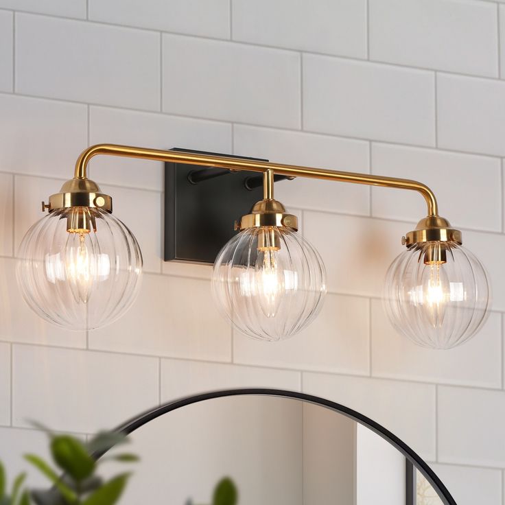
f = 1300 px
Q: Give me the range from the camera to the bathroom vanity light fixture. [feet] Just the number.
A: 5.3
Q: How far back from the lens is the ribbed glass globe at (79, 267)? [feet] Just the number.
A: 5.1
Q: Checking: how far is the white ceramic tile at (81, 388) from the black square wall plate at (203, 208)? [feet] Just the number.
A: 0.9
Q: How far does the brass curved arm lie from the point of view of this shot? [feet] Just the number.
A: 5.4
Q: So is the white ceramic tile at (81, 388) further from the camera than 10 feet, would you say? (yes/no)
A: no
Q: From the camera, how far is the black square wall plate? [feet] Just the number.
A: 5.6
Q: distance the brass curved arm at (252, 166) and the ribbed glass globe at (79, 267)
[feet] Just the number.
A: 0.9
